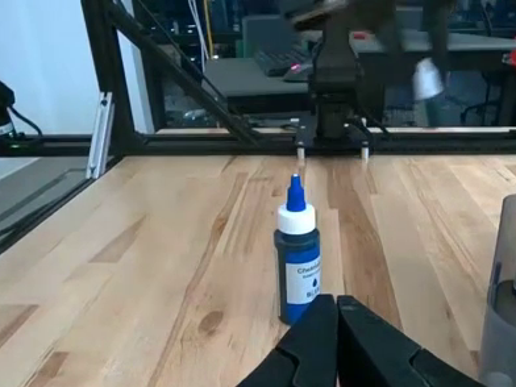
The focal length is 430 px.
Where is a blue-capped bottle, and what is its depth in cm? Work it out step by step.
Position in the image: (295, 236)
Opposite edges: (276, 250), (319, 247)
Span in the image = sqrt((319 - 276)**2 + (250 - 247)**2) = 43 px
Actual span ~ 3.2 cm
Distance from the camera = focal length * actual span / span in the image = 430 * 3.2 / 43 = 32.0 cm
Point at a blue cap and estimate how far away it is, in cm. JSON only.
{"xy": [295, 204], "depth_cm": 30.2}
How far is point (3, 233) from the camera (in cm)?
48.7
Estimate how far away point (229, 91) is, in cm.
97.9
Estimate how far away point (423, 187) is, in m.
0.60
